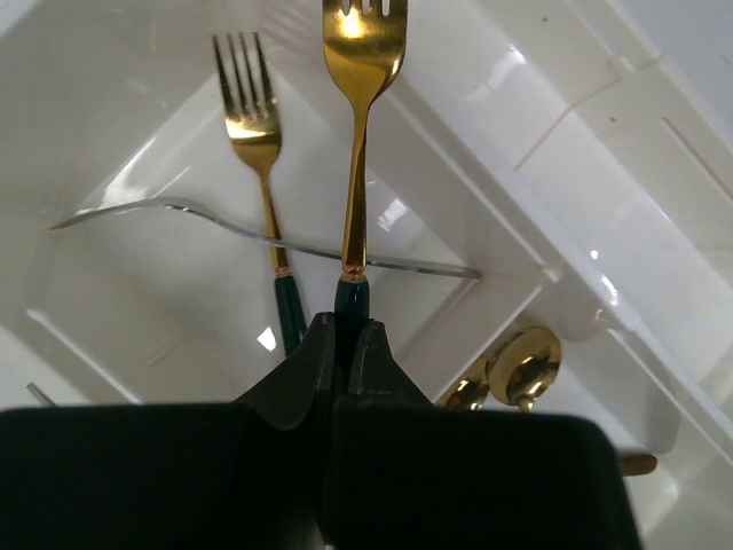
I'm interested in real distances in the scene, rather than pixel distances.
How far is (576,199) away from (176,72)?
0.203 metres

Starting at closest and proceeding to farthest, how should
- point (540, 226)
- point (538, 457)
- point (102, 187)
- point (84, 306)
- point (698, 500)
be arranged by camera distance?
point (538, 457) → point (540, 226) → point (84, 306) → point (102, 187) → point (698, 500)

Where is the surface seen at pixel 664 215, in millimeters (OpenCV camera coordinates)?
(166, -35, 247)

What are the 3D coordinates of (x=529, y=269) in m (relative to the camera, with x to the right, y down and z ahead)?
(0.063, -0.004, 0.175)

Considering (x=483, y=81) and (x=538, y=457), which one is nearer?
(x=538, y=457)

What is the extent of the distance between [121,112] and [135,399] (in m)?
0.113

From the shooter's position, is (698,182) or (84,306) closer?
(84,306)

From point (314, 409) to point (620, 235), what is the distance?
22.8 centimetres

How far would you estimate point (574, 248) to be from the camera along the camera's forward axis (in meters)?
0.149

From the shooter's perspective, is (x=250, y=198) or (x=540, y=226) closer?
(x=540, y=226)

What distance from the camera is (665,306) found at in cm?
25.2

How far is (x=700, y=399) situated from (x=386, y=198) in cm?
15.3

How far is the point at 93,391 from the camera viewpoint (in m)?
0.147

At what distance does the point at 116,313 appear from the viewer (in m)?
0.189

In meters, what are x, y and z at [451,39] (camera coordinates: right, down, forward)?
(0.042, -0.119, 0.222)

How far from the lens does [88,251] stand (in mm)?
200

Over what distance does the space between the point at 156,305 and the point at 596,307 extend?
0.186 metres

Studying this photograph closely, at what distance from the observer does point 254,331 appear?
21.7 cm

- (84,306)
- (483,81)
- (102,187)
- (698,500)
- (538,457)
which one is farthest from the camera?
(698,500)

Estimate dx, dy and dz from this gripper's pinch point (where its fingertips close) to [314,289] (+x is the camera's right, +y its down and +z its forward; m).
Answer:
(-0.019, -0.012, 0.071)

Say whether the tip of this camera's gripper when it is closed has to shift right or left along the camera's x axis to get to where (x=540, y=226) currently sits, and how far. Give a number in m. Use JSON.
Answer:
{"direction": "right", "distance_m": 0.063}

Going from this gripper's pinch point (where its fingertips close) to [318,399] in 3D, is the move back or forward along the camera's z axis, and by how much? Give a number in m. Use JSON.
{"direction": "back", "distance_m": 0.067}

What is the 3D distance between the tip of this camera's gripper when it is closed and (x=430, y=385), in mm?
54

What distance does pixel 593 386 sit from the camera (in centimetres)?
24.1

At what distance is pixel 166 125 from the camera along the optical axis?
0.204 meters

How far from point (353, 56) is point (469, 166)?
53 mm

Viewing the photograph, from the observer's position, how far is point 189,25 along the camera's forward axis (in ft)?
0.567
